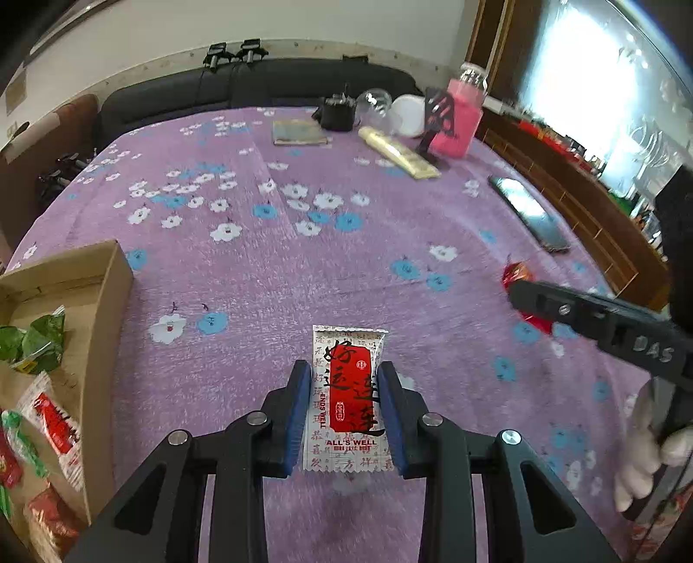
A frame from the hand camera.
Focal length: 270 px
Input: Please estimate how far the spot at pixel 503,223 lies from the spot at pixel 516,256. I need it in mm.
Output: roughly 59 millimetres
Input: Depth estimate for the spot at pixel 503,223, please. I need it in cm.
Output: The camera is 28.1 centimetres from the spot at pixel 503,223.
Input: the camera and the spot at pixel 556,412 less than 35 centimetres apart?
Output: yes
